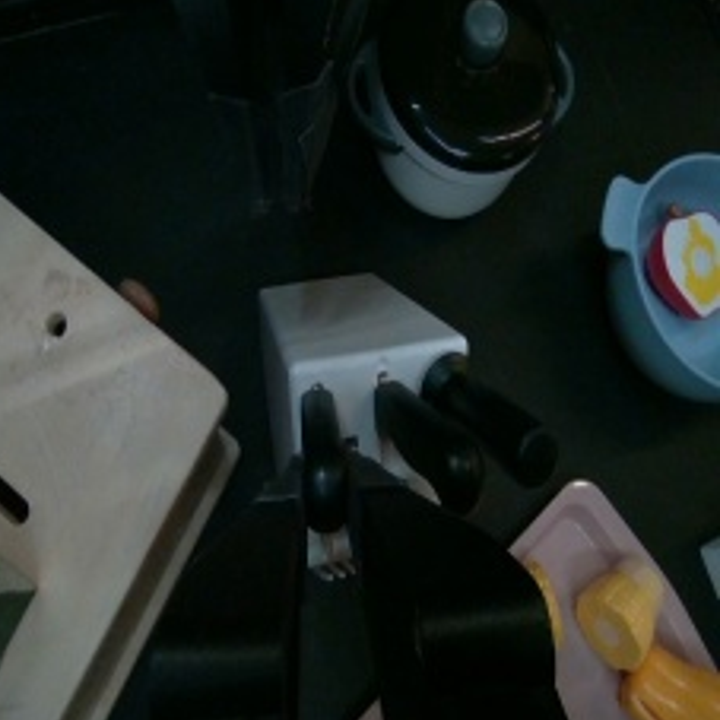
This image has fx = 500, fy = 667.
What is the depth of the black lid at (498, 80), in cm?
31.3
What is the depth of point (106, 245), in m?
0.321
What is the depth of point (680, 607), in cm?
30.0
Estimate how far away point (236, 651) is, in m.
0.071
